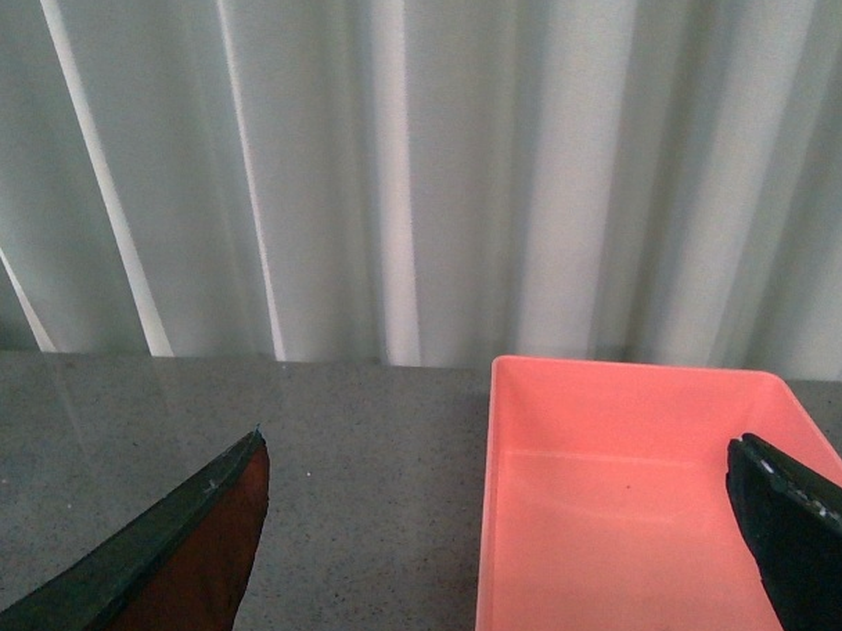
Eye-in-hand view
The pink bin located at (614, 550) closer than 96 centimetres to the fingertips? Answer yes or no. Yes
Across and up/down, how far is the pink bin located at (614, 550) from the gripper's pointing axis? 12.7 centimetres to the right, then 30.4 centimetres down
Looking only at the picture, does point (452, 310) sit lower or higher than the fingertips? Higher
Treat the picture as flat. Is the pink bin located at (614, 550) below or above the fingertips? Below
